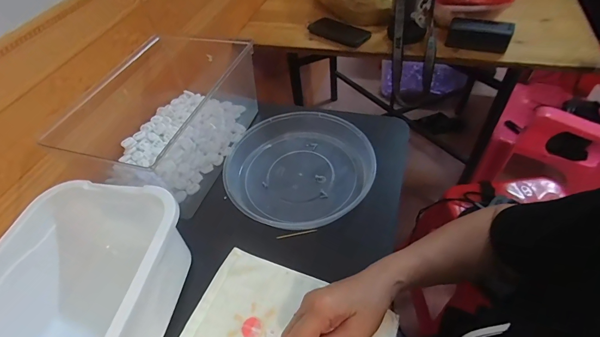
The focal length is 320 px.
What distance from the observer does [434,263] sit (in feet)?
1.220

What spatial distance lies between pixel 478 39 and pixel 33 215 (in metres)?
0.901

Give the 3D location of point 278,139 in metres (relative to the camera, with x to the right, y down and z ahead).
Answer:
(-0.039, -0.053, 0.585)

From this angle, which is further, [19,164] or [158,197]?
[19,164]

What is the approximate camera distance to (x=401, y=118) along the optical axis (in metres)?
1.406

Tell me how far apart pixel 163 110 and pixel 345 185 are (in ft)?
1.271

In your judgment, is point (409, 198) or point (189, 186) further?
point (409, 198)

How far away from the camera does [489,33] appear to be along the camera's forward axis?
745 millimetres

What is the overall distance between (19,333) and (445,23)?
0.976m

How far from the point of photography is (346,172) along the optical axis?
53.0 centimetres

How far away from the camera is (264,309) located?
0.395m

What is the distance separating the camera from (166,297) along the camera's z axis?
1.334 ft

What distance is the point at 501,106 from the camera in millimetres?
1032

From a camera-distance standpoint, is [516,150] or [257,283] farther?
[516,150]

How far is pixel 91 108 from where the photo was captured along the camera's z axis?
20.60 inches

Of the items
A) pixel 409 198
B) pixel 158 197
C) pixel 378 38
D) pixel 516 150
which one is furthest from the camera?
pixel 409 198

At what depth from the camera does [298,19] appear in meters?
0.963

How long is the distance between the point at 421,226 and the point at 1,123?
851mm

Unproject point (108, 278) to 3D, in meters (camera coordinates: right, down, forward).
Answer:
(-0.278, 0.160, 0.464)

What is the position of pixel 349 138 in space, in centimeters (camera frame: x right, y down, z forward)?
(8.6, -5.2, 55.7)

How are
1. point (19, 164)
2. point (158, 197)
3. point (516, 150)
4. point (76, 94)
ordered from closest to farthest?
point (158, 197) → point (19, 164) → point (76, 94) → point (516, 150)

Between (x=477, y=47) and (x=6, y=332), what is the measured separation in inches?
38.21

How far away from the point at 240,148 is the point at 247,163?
0.028 m
